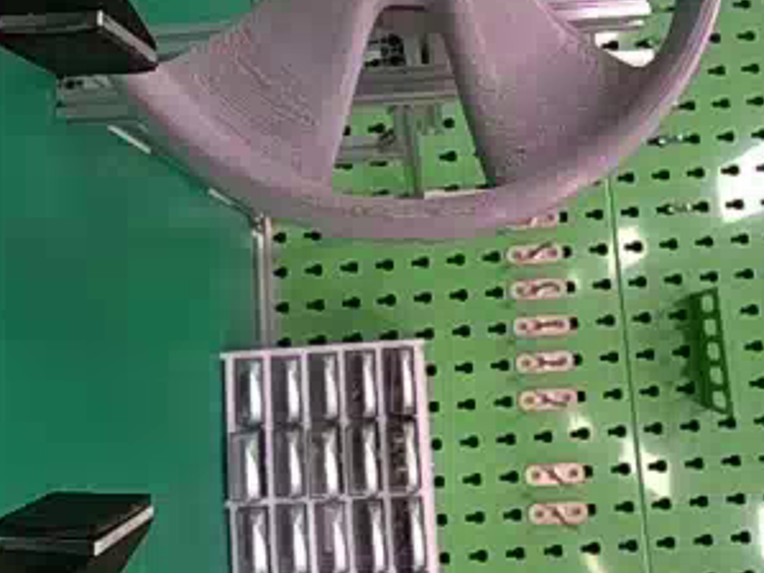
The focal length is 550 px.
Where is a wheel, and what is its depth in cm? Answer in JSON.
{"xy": [246, 106], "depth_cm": 23.8}
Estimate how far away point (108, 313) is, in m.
0.419
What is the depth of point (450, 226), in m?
0.224
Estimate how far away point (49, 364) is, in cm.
35.2
